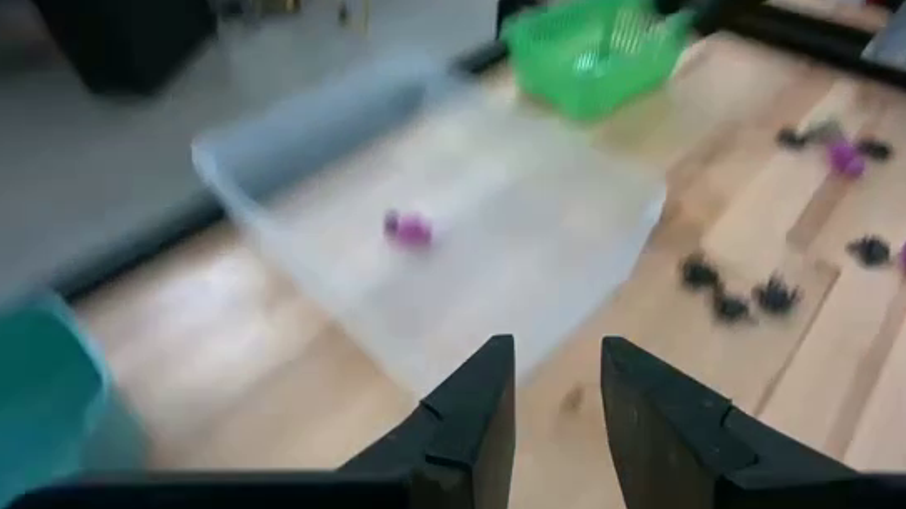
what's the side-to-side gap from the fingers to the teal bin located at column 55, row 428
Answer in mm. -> left by 255mm
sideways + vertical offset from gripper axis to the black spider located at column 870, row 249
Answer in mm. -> right by 241mm, down by 63mm
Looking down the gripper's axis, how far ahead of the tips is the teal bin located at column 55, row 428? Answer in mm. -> 143mm
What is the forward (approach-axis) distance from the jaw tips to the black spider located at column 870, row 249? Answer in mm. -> 262mm
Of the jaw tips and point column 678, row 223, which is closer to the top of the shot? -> point column 678, row 223
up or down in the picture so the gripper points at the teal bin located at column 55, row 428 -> down
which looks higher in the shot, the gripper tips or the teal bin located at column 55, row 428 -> the gripper tips
